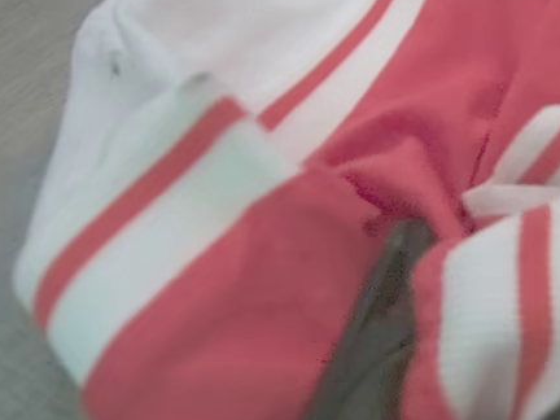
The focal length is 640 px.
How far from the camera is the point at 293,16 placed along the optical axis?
127mm

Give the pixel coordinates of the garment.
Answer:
[513,88]

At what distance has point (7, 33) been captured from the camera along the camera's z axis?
810 millimetres

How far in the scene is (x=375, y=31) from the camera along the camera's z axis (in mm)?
115

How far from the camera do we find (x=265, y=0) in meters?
0.13

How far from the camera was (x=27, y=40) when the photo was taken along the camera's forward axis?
0.79 m

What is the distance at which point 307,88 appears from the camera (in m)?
0.12
